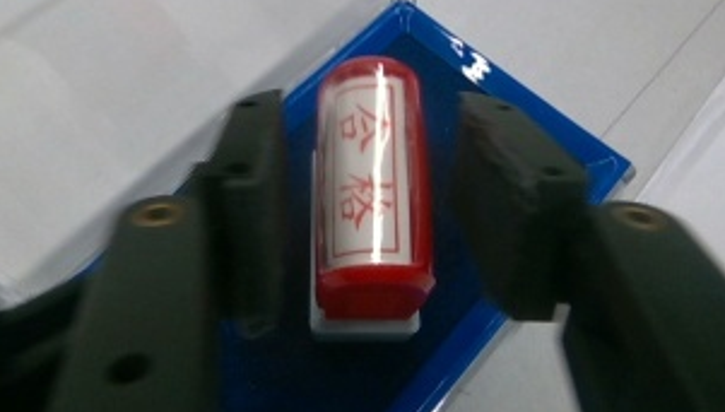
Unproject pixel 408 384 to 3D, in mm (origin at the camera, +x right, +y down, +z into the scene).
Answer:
(10, 41, 122)

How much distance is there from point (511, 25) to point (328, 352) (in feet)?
0.42

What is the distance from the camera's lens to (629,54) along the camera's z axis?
179 millimetres

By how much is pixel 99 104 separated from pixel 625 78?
17.1 cm

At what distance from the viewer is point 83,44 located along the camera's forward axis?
0.553ft

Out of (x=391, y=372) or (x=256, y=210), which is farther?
(x=391, y=372)

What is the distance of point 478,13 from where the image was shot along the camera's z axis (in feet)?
0.60

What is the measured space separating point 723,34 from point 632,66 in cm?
3.8

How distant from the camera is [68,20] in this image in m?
0.17

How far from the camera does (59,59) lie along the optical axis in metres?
0.17

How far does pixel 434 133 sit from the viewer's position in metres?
0.15

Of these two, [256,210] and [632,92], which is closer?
[256,210]

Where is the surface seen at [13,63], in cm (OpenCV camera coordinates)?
(-11.6, -4.7, 16.5)

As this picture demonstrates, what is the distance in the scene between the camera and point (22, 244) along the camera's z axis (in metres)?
0.14

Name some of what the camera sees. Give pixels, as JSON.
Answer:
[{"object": "red stamp", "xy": [369, 196]}]

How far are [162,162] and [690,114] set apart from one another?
167 mm

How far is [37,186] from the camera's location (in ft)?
0.49

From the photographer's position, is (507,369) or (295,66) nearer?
(507,369)
